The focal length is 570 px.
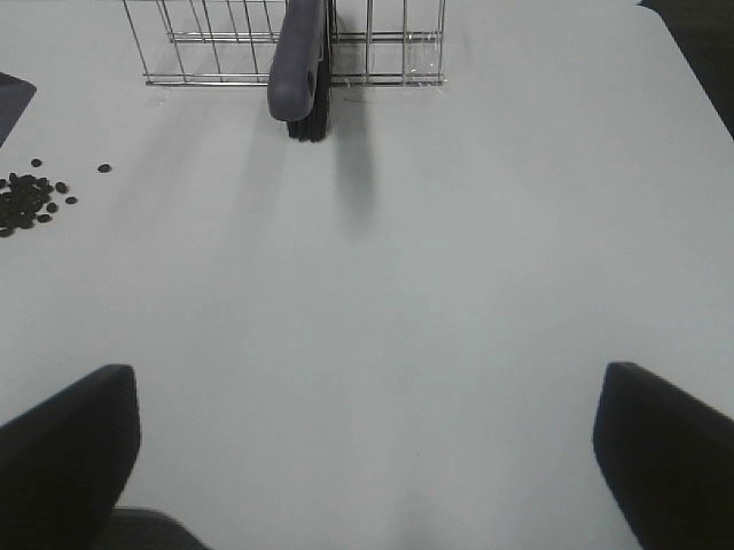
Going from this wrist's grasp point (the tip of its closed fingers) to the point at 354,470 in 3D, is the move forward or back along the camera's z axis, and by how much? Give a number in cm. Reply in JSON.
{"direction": "forward", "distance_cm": 21.9}

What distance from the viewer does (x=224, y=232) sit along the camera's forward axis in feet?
1.501

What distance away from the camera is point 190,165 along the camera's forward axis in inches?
20.00

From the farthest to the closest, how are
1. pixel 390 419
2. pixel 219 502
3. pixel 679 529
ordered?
pixel 390 419 → pixel 219 502 → pixel 679 529

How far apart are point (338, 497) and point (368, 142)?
31.2 cm

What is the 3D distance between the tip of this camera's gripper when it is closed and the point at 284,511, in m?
0.239

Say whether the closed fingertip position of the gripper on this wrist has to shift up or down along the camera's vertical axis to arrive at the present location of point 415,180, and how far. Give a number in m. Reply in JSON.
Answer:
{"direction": "up", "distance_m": 0.096}

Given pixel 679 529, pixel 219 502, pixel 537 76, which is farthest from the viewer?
pixel 537 76

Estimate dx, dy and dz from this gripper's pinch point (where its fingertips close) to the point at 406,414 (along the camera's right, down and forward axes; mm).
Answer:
(24, 69, 240)

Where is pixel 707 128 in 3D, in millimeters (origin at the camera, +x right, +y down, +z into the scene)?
(311, -116, 531)

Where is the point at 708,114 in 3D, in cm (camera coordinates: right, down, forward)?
(32.0, -13.3, 54.5)

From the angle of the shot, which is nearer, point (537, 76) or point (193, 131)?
point (193, 131)

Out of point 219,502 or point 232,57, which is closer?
point 219,502

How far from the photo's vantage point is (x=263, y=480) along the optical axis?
336mm

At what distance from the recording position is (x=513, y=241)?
44.8cm

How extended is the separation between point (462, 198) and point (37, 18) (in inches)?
21.25

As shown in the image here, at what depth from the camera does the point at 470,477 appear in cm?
33.6

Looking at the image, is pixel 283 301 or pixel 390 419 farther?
pixel 283 301

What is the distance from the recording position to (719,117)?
1.782 feet

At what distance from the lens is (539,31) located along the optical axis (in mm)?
638

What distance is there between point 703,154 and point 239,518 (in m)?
0.475

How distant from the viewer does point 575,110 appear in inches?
21.69

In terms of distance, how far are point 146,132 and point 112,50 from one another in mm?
150

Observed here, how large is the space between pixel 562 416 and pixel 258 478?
0.618 ft

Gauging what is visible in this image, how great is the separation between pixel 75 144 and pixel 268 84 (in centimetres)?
26.4

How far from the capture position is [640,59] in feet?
1.980

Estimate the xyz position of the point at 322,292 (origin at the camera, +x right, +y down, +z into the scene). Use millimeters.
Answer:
(-33, 28, 419)
